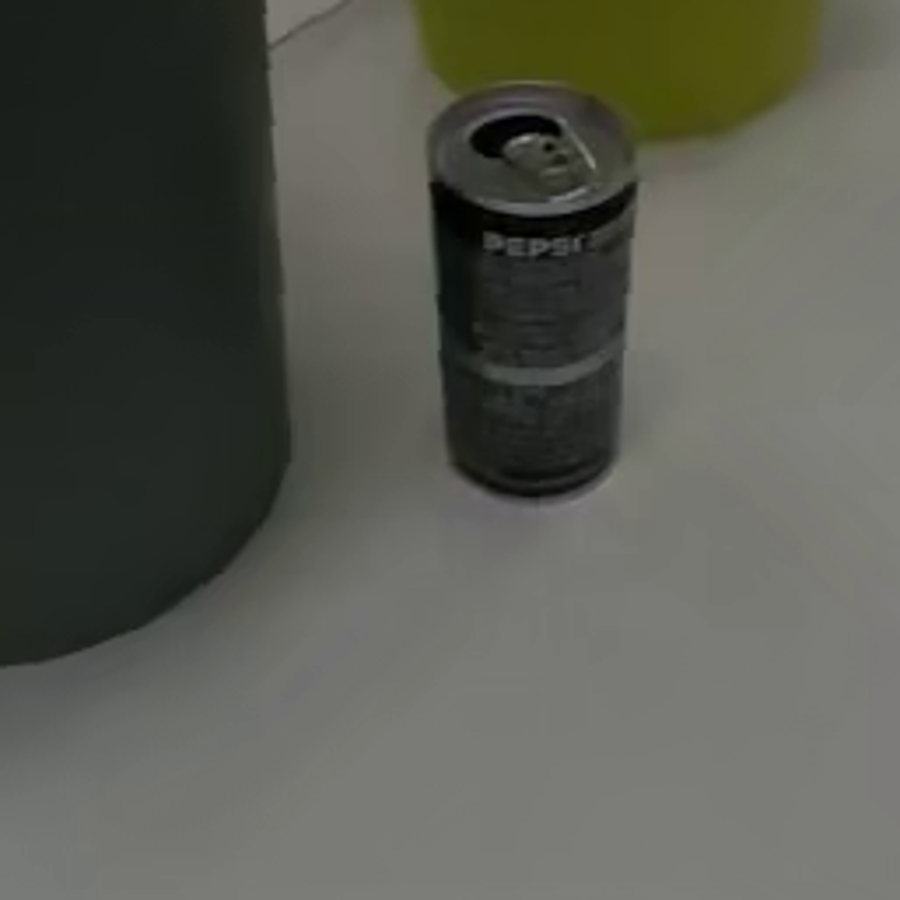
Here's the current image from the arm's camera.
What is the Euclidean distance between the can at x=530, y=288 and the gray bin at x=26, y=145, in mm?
about 124 mm
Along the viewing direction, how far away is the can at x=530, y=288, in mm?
about 340 mm
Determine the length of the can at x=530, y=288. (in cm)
about 11.3 cm
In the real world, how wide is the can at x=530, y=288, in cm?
about 5.0 cm
